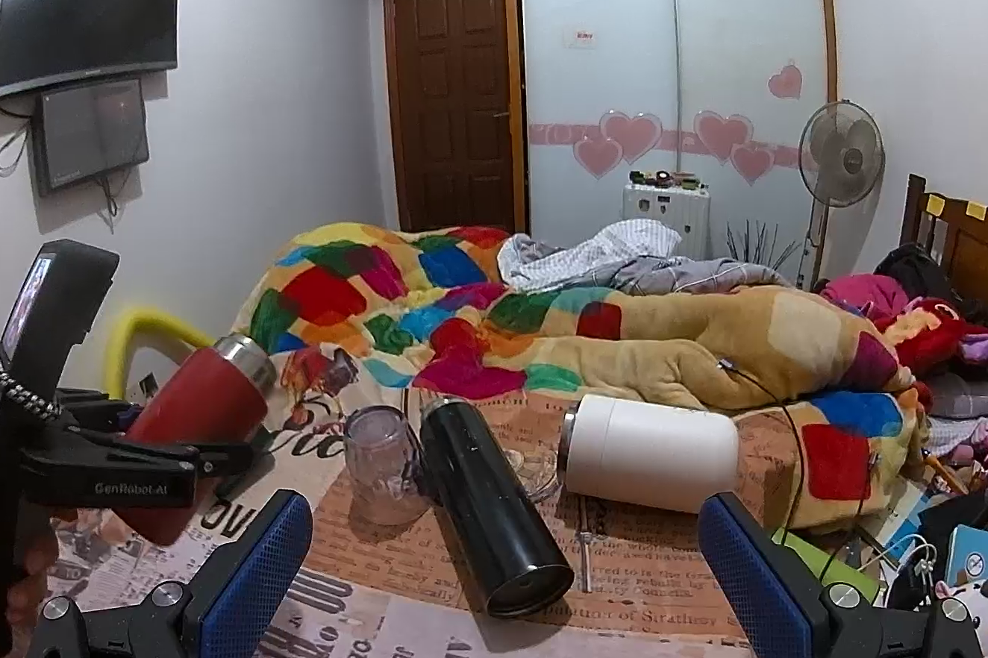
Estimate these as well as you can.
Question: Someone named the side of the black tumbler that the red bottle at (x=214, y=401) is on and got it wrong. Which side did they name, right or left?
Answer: right

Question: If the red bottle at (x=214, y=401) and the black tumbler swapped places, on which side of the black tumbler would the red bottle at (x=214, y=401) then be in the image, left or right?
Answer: right

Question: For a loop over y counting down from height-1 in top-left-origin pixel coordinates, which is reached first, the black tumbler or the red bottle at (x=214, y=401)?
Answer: the black tumbler

